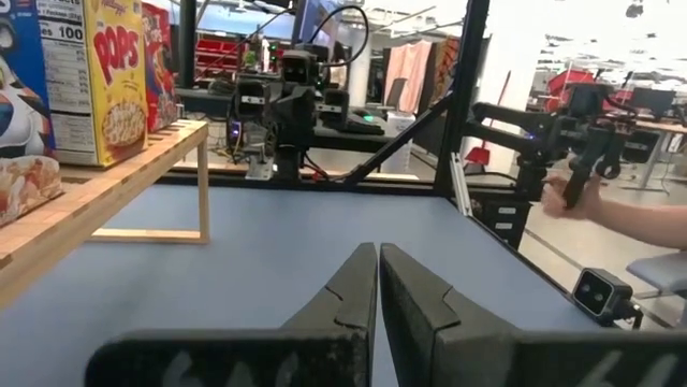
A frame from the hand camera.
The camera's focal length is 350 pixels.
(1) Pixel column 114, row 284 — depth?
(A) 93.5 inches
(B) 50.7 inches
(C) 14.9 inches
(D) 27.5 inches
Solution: C
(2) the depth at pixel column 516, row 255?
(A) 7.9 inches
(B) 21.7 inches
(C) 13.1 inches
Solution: B
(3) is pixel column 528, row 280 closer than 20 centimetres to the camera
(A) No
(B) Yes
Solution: A
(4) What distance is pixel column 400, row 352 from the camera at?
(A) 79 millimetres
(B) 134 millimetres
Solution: A
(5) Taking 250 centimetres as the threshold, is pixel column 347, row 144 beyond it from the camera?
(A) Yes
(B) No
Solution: B
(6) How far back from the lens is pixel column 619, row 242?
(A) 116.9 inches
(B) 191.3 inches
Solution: A
